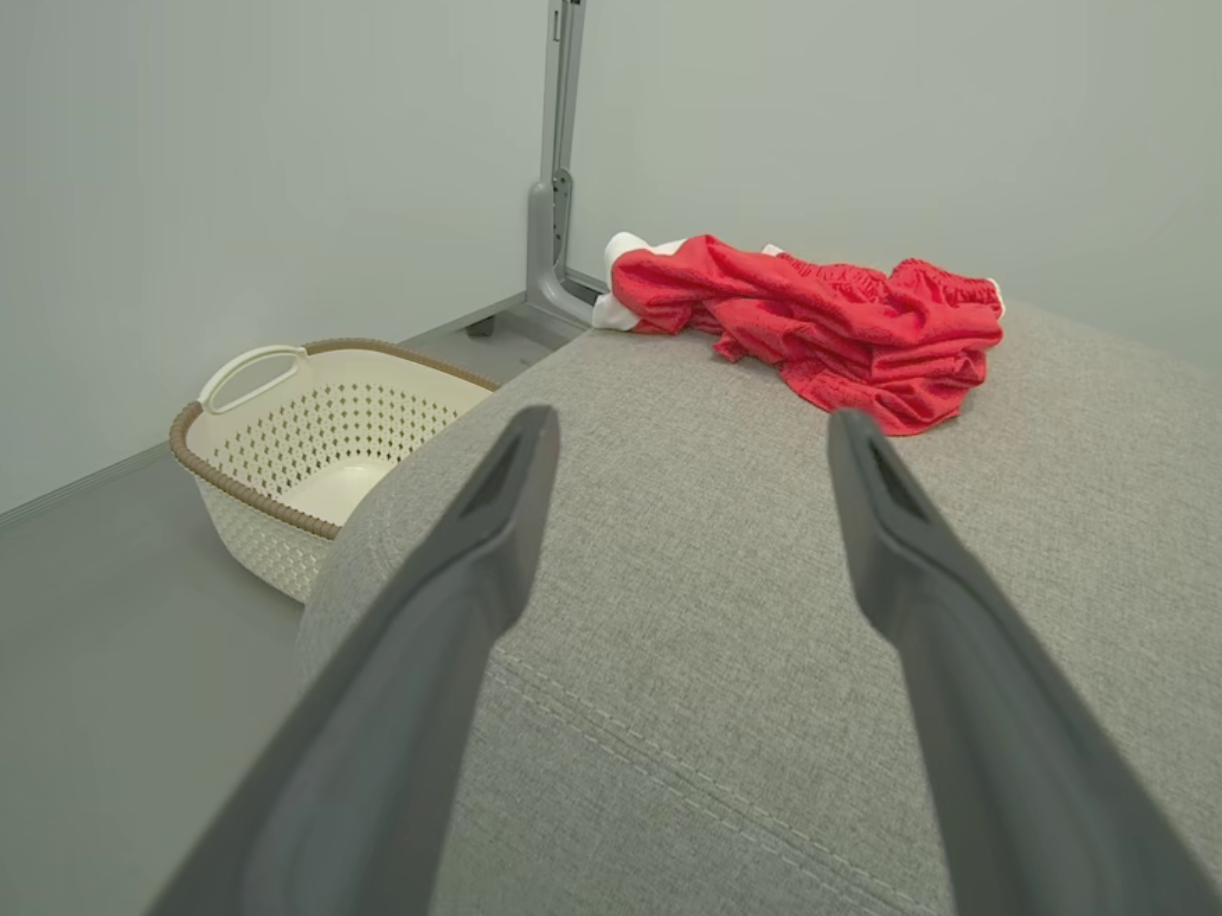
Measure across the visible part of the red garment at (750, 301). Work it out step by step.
Real size ≈ 21.2 cm
Endpoints: (615, 262), (984, 370)
Apparent size = sqrt((984 - 615)^2 + (370 - 262)^2) = 384 px
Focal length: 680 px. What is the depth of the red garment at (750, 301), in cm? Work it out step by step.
Distance = focal length * real size / apparent size = 680 * 21.2 / 384 = 37.5 cm
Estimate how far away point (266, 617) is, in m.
0.573
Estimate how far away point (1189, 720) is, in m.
0.230
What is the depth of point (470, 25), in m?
0.769
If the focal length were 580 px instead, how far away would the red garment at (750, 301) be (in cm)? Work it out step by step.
Distance = focal length * real size / apparent size = 580 * 21.2 / 384 = 32.0 cm
